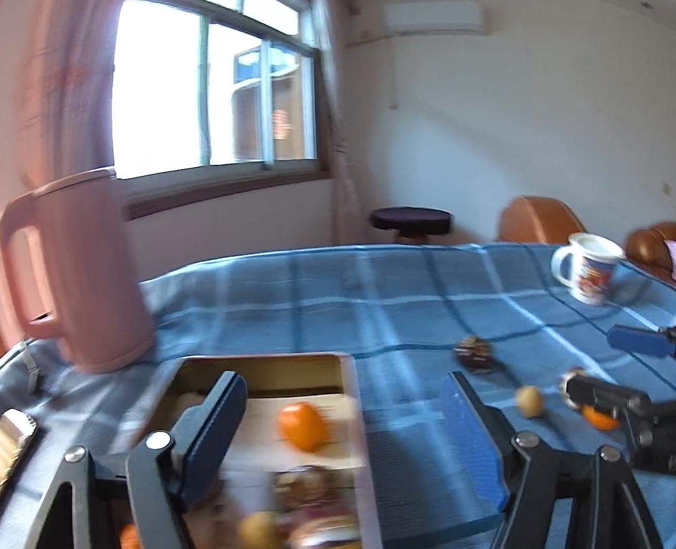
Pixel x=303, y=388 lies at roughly 26.4 cm from the camera.
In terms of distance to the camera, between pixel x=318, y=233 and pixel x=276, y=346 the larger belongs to pixel x=318, y=233.
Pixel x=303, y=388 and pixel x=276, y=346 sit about 9.2 cm from each other.
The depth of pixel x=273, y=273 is 44.8 cm.
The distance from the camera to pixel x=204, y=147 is 133.5 cm.
